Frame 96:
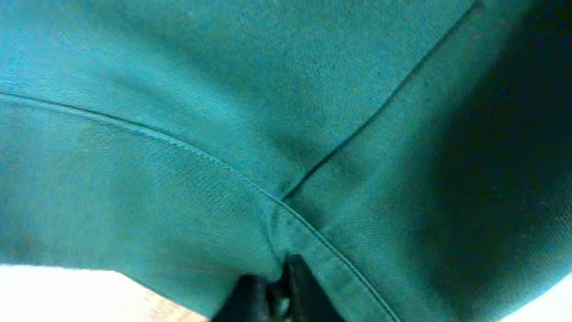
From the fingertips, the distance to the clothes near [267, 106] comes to 5.4 cm.
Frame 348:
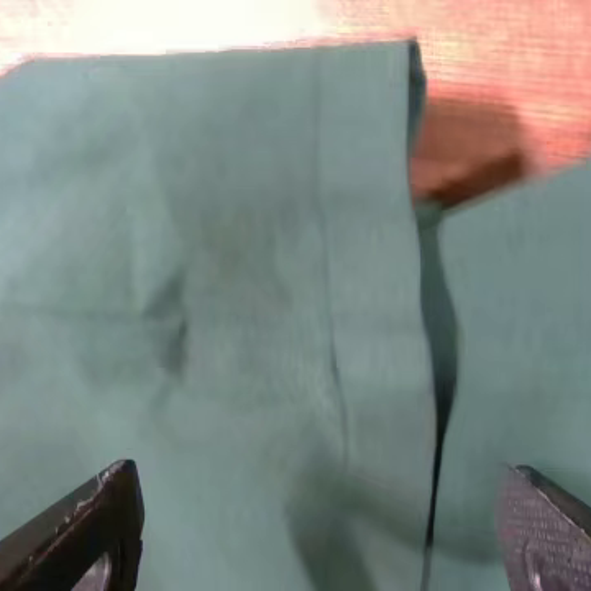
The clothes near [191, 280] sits 7.7 cm from the gripper's fingertips.
